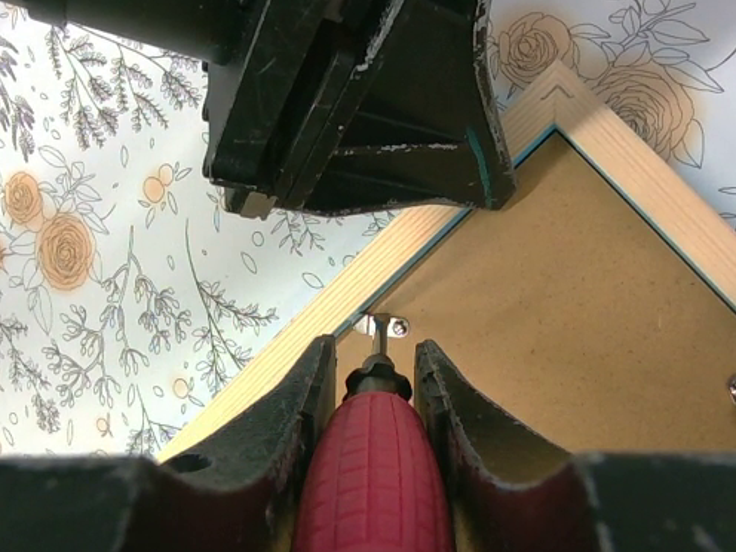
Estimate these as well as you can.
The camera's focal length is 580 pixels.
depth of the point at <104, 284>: 0.288 m
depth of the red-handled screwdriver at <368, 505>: 0.081 m
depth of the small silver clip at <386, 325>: 0.213 m
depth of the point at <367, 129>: 0.147 m
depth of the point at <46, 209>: 0.302 m
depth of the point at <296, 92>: 0.130 m
